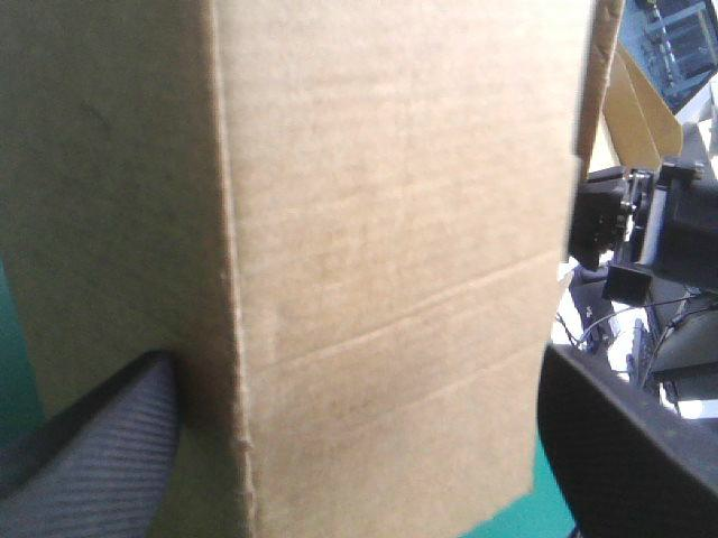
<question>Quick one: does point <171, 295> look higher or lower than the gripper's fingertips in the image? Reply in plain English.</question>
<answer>In the image, point <171, 295> appears higher than the gripper's fingertips.</answer>
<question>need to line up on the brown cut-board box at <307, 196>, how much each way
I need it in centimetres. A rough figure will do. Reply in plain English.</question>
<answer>The in-plane displacement between the gripper axis and the brown cut-board box at <307, 196> amounts to 1 cm to the left and 4 cm up.</answer>
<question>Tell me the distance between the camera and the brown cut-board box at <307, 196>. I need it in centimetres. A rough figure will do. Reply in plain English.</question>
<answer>The brown cut-board box at <307, 196> appears at a camera distance of 11 cm.</answer>
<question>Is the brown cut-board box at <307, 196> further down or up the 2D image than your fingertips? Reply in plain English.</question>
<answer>The brown cut-board box at <307, 196> is further up in the 2D image.</answer>
